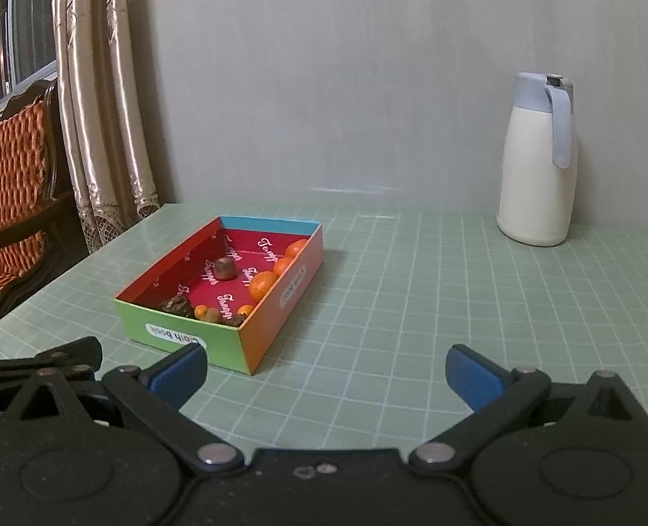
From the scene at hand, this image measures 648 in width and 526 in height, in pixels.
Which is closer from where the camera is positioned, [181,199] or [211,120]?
[211,120]

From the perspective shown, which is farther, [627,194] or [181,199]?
[181,199]

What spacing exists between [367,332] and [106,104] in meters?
0.773

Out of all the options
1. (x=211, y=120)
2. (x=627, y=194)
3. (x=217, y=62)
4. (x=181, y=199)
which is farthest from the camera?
(x=181, y=199)

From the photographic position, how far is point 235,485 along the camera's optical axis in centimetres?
4.9

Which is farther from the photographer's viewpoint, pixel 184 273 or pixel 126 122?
pixel 126 122

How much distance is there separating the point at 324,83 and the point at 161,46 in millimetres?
421

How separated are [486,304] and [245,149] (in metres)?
0.582

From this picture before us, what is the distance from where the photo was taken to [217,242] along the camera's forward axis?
0.545 m

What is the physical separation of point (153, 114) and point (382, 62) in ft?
1.836

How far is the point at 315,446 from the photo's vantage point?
264 millimetres

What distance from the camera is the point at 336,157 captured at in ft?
2.300

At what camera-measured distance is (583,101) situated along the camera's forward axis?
48.9 cm

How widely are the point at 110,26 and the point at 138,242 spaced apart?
52.2cm

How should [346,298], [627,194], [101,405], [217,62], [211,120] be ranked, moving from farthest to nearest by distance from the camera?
[211,120]
[217,62]
[627,194]
[346,298]
[101,405]

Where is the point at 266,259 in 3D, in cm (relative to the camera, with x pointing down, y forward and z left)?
(-0.5, 53.4, 8.3)

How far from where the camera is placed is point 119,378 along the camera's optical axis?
7.9cm

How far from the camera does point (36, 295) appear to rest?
470mm

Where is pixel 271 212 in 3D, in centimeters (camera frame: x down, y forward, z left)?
(-10.0, 71.4, 10.2)

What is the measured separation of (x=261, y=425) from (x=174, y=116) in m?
0.748

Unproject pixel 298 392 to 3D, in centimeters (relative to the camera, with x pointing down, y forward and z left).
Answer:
(11.7, 31.7, 2.3)

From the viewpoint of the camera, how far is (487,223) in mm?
605

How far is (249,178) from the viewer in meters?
0.783
